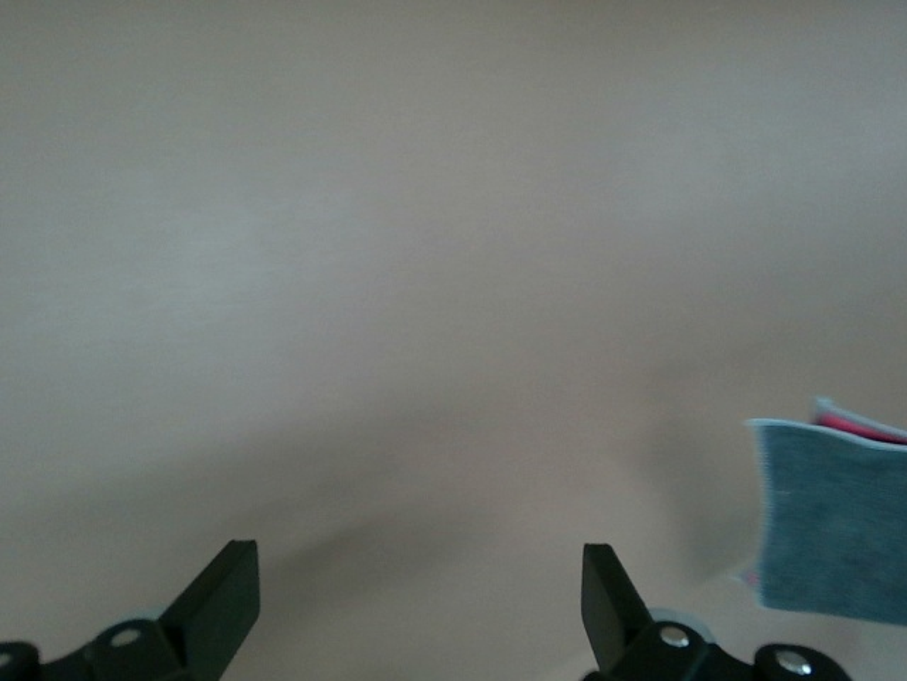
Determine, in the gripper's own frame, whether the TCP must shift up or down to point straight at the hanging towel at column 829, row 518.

down

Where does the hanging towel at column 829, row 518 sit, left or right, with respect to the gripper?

right

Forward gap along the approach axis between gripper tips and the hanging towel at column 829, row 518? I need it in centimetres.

roughly 17.2 centimeters

